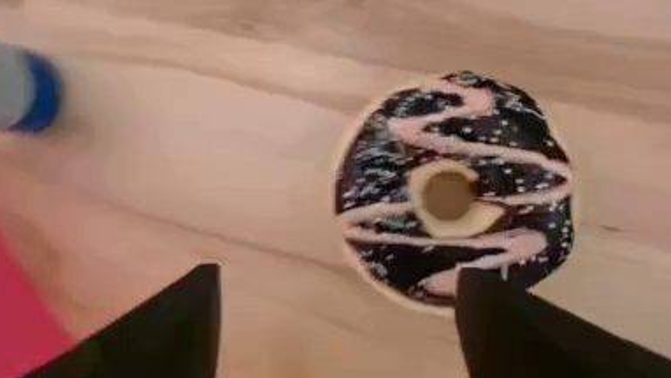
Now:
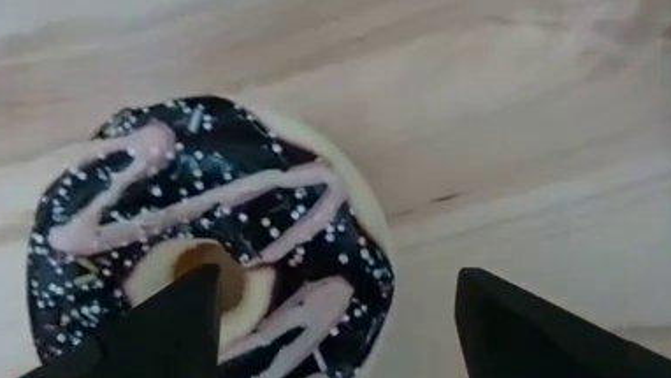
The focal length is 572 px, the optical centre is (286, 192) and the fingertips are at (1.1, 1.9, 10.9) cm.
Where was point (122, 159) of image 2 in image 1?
[457, 100]
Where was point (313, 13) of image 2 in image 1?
[598, 70]
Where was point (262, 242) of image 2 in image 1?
[509, 190]
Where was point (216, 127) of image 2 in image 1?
[522, 112]
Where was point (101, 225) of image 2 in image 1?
[422, 131]
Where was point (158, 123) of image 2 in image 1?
[489, 91]
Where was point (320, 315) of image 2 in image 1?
[520, 249]
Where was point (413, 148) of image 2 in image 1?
[611, 186]
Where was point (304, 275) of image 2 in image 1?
[525, 222]
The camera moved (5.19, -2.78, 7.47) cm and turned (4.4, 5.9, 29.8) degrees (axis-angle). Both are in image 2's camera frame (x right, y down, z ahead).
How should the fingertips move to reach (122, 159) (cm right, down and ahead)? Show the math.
Same point in image 1: (457, 100)
Lens distortion: small
With the camera's turn undone = (457, 100) rotated by (-4.4, -5.9, -29.8) degrees = (341, 89)
Shift in x = 341 - 122 = 219 px
Pixels from centre = 341 - 286 = 55 px
Depth = (focal length × move right - pixels from centre × move ahead) / shift = (572 × 5.19 - 55 × 7.47) / 219 = (2968.68 - 410.85) / 219 = 2557.83 / 219 = 11.7 cm
Right of the camera = (x - centre x) × depth / focal length = (122 - 286) × 11.7 / 572 = -3.4 cm
Down from the camera = (y - centre y) × depth / focal length = (159 - 192) × 11.7 / 572 = -0.7 cm
Offset = (right, down, depth) - fingertips = (-3.4, -0.7, 11.7) - (1.1, 1.9, 10.9) = (-4.5, -2.6, 0.8) cm
Between the fingers? no
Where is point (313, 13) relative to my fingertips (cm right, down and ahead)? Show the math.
Same point in image 1: (598, 70)
Lens distortion: small
With the camera's turn undone = (598, 70) rotated by (-4.4, -5.9, -29.8) degrees = (439, 2)
Shift in x = 439 - 313 = 126 px
Pixels from centre = 439 - 286 = 153 px
Depth = (focal length × move right - pixels from centre × move ahead) / shift = (572 × 5.19 - 153 × 7.47) / 126 = (2968.68 - 1142.91) / 126 = 1825.77 / 126 = 14.5 cm
Right of the camera = (x - centre x) × depth / focal length = (313 - 286) × 14.5 / 572 = 0.7 cm
Down from the camera = (y - centre y) × depth / focal length = (13 - 192) × 14.5 / 572 = -4.5 cm
Offset = (right, down, depth) - fingertips = (0.7, -4.5, 14.5) - (1.1, 1.9, 10.9) = (-0.4, -6.4, 3.6) cm
Between the fingers? no
